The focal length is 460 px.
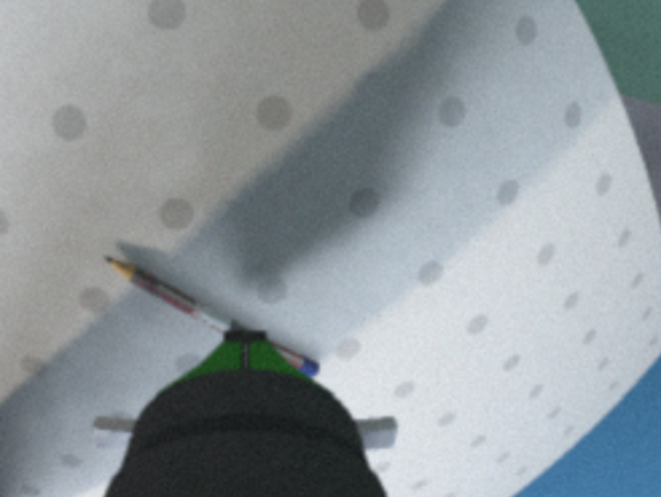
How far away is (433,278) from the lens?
230 millimetres

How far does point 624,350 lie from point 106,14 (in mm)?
439

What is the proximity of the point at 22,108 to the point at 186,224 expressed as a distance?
81mm

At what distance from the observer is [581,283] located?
27.5 cm

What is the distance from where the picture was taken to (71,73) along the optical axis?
0.453 ft

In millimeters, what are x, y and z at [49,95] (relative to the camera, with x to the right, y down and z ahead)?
(-104, -55, 139)

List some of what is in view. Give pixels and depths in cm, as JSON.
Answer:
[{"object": "pencil", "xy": [202, 312], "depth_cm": 19.1}]

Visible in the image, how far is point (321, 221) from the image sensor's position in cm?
19.6

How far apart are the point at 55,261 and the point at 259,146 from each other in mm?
101

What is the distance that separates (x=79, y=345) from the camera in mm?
190

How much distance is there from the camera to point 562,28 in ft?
0.62

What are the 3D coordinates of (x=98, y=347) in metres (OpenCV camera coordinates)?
(-0.108, 0.051, 0.194)

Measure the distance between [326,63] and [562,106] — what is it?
0.431 feet

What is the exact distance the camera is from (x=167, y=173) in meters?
0.17

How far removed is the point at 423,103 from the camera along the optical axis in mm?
185
